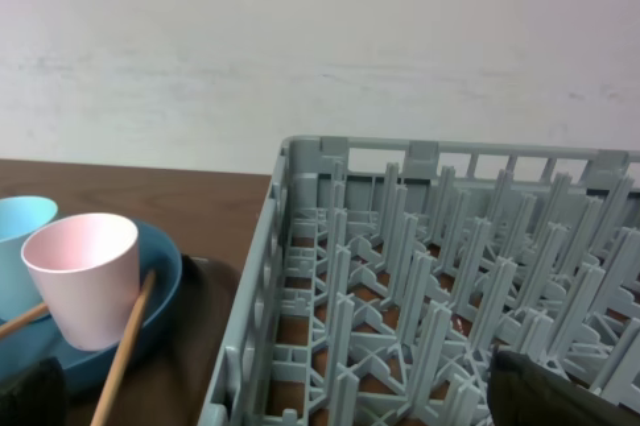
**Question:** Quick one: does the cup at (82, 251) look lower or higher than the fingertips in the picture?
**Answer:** higher

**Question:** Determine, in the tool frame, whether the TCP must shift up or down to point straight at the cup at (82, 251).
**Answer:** down

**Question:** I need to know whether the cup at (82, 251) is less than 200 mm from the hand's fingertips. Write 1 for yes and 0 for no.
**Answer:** 0

